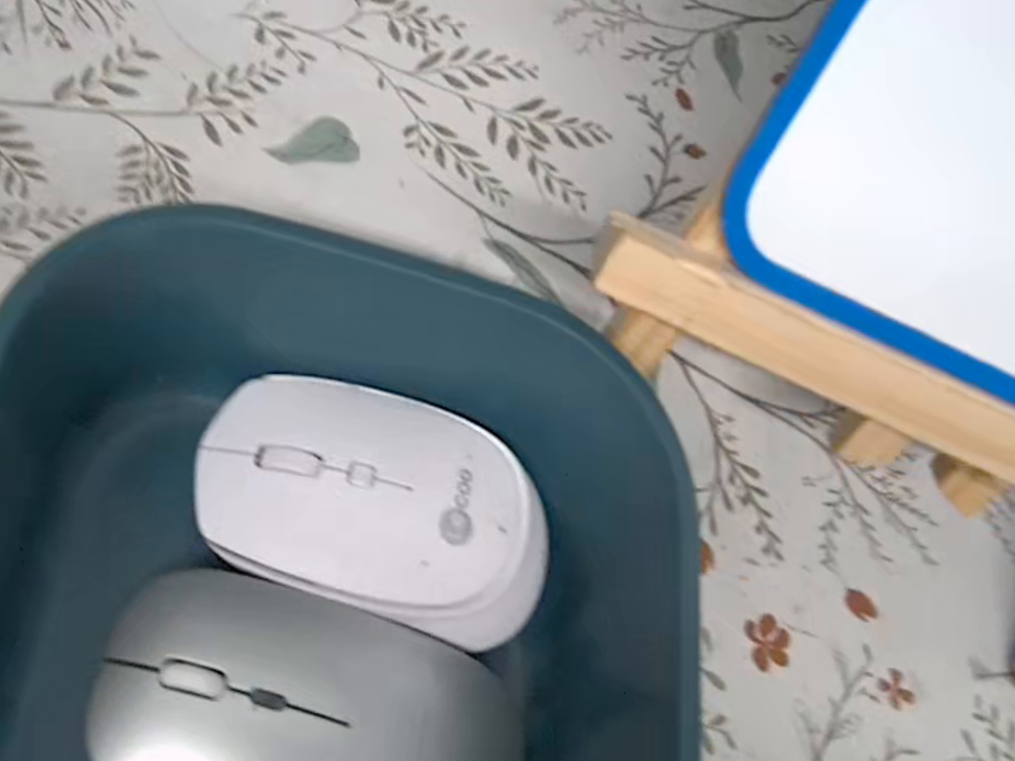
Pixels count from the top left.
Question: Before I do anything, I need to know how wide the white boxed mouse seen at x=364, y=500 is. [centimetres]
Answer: Approx. 5.4 cm

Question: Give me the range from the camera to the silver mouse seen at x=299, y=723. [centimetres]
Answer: Approx. 22.2 cm

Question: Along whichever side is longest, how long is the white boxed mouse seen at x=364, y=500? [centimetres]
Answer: Approx. 9.4 cm

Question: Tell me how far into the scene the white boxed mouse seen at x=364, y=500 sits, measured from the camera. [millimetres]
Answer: Approx. 240 mm

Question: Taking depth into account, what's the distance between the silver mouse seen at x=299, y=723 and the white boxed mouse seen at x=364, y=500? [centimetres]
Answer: Approx. 5.4 cm

